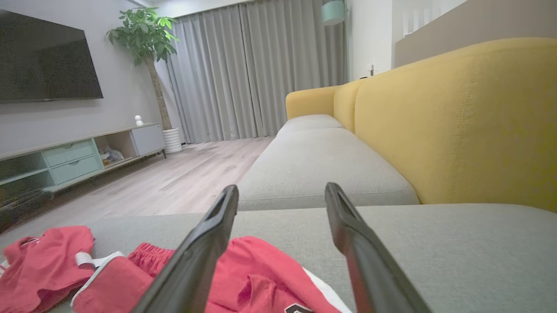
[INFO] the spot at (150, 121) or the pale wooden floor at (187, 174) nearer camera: The pale wooden floor at (187, 174)
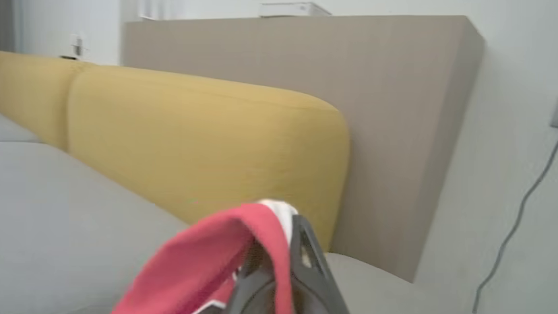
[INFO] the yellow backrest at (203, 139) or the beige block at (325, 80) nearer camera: The yellow backrest
